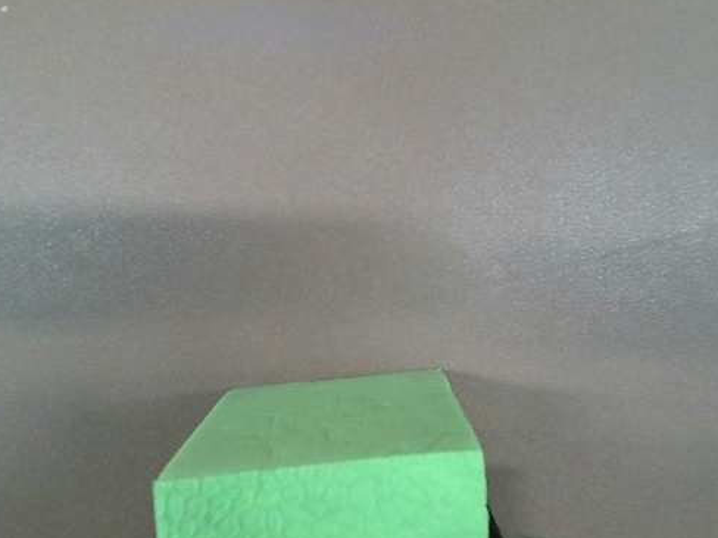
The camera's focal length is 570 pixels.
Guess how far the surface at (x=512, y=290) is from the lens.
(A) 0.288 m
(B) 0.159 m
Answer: B
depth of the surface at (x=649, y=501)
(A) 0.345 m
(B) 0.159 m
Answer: B
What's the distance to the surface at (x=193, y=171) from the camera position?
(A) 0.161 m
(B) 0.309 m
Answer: A
